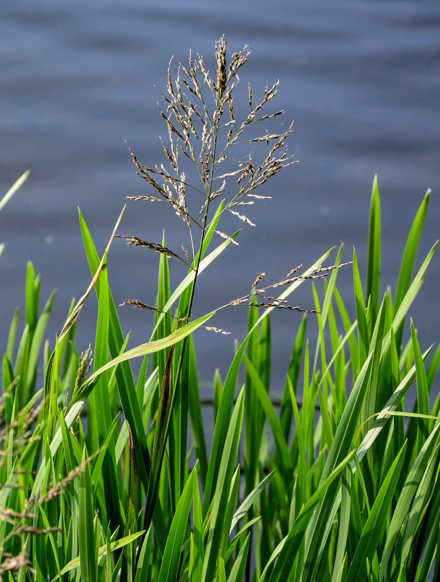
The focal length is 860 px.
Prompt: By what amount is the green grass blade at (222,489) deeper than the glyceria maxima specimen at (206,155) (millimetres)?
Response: How much farther the green grass blade at (222,489) is than the glyceria maxima specimen at (206,155) from the camera: 143 millimeters.

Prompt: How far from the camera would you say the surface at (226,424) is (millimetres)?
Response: The surface at (226,424) appears at a camera distance of 1085 millimeters.

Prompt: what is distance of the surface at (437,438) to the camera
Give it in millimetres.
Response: The distance between the lens and the surface at (437,438) is 1009 millimeters.

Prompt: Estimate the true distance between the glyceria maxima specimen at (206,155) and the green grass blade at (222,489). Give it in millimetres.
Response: The segment joining the glyceria maxima specimen at (206,155) and the green grass blade at (222,489) has a length of 404 millimeters.

